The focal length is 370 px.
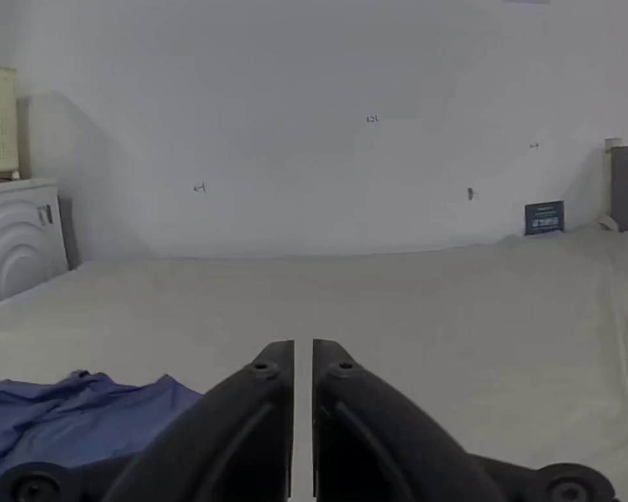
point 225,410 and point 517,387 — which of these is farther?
point 517,387

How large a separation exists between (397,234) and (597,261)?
67.6 cm

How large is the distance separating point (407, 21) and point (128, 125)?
114.2 centimetres

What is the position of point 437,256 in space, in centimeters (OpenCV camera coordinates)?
(37.7, 2.6, 110.3)

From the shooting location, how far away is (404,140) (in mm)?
1212

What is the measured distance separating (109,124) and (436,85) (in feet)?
4.210

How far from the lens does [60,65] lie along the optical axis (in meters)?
1.238

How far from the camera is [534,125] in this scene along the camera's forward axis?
1158 millimetres

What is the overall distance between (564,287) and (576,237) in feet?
1.592

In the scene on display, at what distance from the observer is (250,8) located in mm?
1131

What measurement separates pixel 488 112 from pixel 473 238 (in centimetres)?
45.8

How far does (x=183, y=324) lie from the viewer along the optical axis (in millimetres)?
746

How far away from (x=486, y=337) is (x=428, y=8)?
112.2 cm

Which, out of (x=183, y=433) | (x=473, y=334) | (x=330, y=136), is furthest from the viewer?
(x=330, y=136)

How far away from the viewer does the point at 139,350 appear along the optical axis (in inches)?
25.04

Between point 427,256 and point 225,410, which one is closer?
point 225,410

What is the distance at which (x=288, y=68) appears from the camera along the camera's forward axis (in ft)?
3.872

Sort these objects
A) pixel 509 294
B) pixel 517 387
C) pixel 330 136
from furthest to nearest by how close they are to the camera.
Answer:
pixel 330 136
pixel 509 294
pixel 517 387

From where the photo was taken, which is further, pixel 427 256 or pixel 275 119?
pixel 275 119

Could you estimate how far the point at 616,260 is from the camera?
31.15 inches

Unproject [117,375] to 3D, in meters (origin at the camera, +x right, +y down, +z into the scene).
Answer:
(-0.323, 0.222, 0.551)

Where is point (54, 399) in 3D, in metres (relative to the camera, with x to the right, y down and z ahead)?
(-0.386, 0.248, 0.452)

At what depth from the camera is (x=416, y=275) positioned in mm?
969
